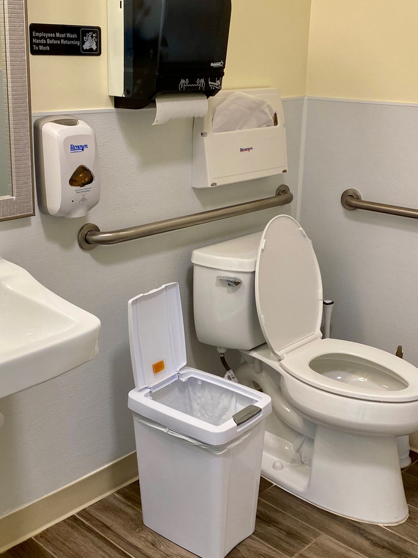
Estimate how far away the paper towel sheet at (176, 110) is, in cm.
199.8
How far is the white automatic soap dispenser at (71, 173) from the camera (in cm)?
181.6
